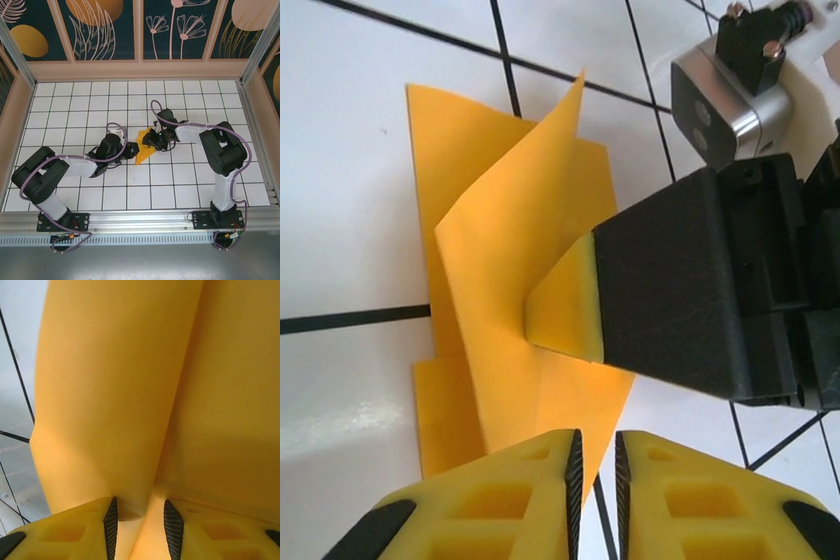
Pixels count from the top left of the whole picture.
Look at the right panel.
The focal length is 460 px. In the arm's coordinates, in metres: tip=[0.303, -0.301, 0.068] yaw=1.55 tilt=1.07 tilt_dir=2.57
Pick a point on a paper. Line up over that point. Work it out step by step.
Paper: pixel (501, 221)
Where the gripper would land: (458, 455)
Offset right in the image ≈ 0.002 m
Offset up in the image ≈ 0.074 m
Image right, in the arm's axes = (cos(yaw), sin(yaw)) = (cos(1.55), sin(1.55)) = (0.021, 1.000)
Image up, in the arm's axes = (-sin(yaw), cos(yaw)) = (-1.000, 0.021)
Move = offset right * image right + offset up * image up = 0.002 * (0.021, 1.000) + 0.074 * (-1.000, 0.021) = (-0.074, 0.004) m
Target = tip + move = (0.303, -0.301) + (-0.074, 0.004) = (0.229, -0.297) m
Length of the move = sqrt((-0.074)^2 + 0.004^2) = 0.074 m
Lined up before moving (within 0.02 m)? 0.074 >= 0.02, so no
